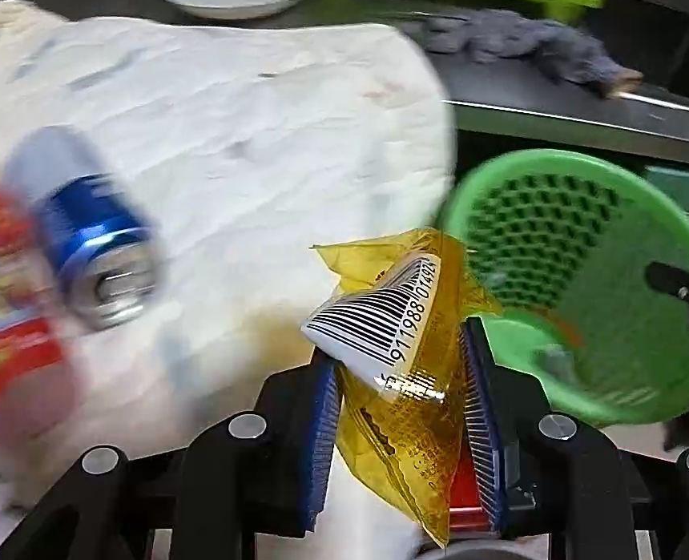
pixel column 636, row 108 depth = 0.445 m
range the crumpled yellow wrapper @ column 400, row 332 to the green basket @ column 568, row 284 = 0.492 m
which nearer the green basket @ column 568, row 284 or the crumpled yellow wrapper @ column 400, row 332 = The crumpled yellow wrapper
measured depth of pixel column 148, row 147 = 0.331 m
